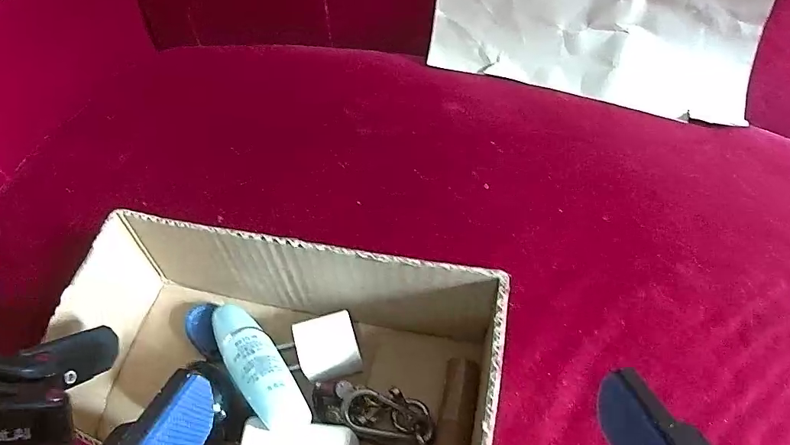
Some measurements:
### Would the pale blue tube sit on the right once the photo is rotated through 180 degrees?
yes

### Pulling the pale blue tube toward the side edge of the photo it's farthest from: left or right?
right

